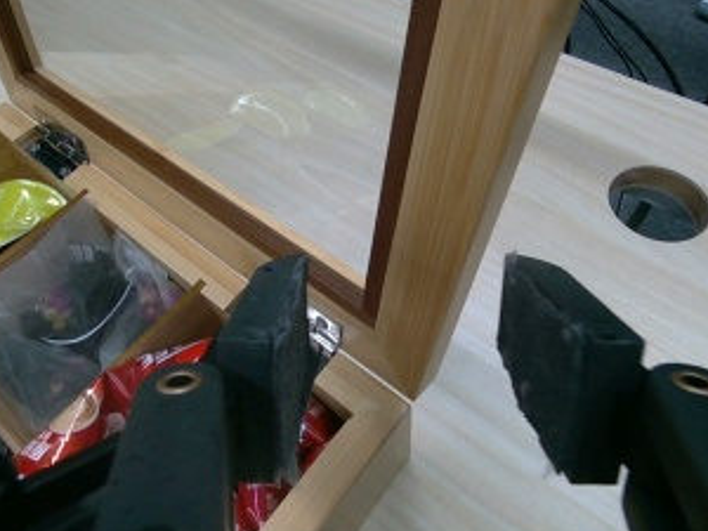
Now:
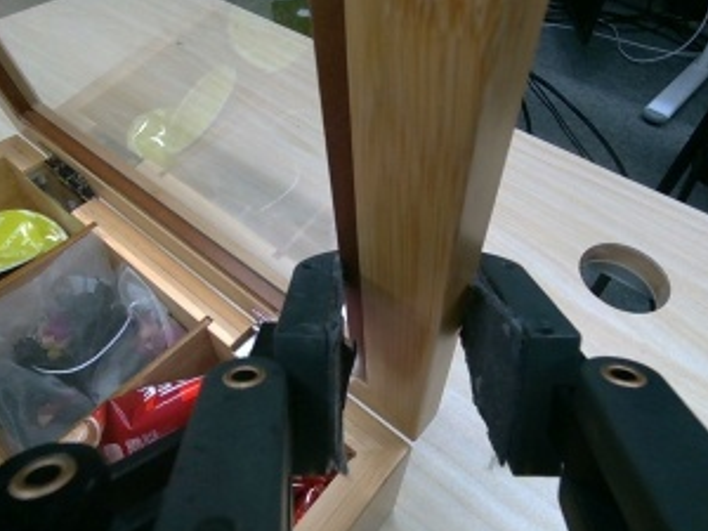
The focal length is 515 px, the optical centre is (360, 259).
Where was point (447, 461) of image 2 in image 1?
[465, 407]
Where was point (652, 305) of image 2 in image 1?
[689, 229]
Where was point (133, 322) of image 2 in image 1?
[133, 287]
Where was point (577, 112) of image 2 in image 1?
[621, 15]
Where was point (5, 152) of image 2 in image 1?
out of view
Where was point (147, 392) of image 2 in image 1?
[145, 361]
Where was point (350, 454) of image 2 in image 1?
[349, 414]
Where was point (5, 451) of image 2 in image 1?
[17, 424]
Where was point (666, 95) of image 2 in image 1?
out of view
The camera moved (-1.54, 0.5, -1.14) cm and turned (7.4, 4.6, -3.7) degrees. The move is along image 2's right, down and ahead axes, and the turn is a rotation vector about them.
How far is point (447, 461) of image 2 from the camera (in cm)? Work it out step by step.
Match in image 1: (465, 407)
Lens distortion: small
With the camera's turn undone = (465, 407) rotated by (-7.4, -4.6, 3.7) degrees = (414, 485)
Disparity in x = 414 - 447 = -33 px
Pixels from centre = 414 - 360 = 54 px
Depth = (focal length * move right - pixels from centre * move ahead) / disparity = (515 * (-1.54) - 54 * (-1.14)) / (-33) = (-793.1 - (-61.56)) / (-33) = -731.54 / (-33) = 22.2 cm
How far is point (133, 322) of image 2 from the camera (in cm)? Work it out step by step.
Match in image 1: (133, 287)
Lens distortion: small
With the camera's turn undone = (133, 287) rotated by (-7.4, -4.6, 3.7) degrees = (74, 340)
Disparity in x = 74 - 133 = -59 px
Pixels from centre = 74 - 360 = -286 px
Depth = (focal length * move right - pixels from centre * move ahead) / disparity = (515 * (-1.54) - (-286) * (-1.14)) / (-59) = (-793.1 - 326.04) / (-59) = -1119.14 / (-59) = 19.0 cm
